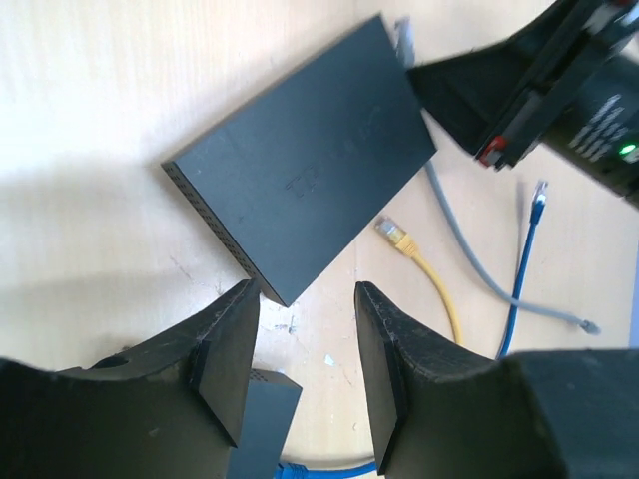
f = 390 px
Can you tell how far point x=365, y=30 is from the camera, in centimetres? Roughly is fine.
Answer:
23 cm, roughly.
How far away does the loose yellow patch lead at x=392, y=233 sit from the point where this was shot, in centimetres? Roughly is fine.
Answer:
Around 29 cm.
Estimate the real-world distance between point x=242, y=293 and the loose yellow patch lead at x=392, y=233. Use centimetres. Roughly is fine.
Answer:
roughly 18 cm
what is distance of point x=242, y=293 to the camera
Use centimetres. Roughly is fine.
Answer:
Its depth is about 13 cm.
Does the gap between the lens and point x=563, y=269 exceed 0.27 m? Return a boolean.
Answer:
True
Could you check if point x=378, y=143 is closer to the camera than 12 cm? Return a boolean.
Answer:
False
